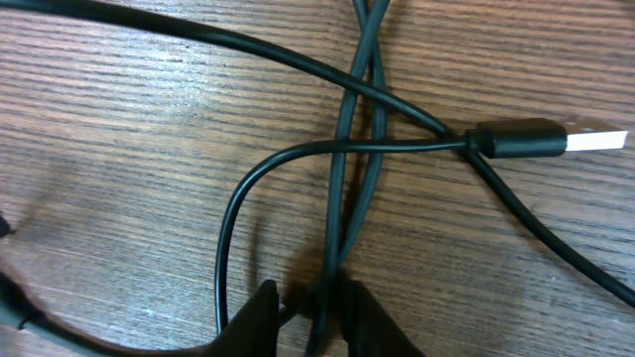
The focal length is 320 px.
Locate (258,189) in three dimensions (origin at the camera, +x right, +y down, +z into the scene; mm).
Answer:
(-18, 4, 101)

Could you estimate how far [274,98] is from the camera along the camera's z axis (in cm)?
9.9

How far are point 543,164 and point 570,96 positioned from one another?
0.019 meters

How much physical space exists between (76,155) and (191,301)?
2.54 inches

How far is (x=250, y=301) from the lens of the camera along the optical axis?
0.252 feet

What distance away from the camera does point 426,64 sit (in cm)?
9.1

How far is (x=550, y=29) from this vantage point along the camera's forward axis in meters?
0.086

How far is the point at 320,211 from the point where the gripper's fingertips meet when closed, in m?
0.025

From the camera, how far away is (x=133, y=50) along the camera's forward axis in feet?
0.345

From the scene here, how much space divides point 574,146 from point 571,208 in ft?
0.060

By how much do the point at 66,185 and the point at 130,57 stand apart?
0.166 feet

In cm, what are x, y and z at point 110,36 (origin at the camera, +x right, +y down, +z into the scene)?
(-6.8, -4.7, 10.6)

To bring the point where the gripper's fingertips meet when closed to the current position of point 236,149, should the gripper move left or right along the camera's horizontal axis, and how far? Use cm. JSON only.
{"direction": "left", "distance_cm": 2.4}

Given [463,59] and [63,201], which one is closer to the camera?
[463,59]

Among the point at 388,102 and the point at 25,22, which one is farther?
the point at 25,22

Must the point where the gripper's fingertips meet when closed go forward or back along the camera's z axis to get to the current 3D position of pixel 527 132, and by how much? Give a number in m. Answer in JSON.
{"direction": "back", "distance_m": 0.017}

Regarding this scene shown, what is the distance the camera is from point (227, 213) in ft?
0.319

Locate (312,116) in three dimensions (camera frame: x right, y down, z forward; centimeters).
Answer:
(-0.1, -1.8, 9.7)

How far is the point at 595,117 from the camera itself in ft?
0.279

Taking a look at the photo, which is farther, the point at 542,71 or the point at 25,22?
the point at 25,22

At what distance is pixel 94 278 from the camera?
0.368 ft

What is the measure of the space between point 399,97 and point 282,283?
0.219ft

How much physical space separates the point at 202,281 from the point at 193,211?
23mm

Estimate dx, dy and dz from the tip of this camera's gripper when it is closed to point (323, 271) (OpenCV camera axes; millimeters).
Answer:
(3, -7, 1)

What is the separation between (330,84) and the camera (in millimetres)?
96
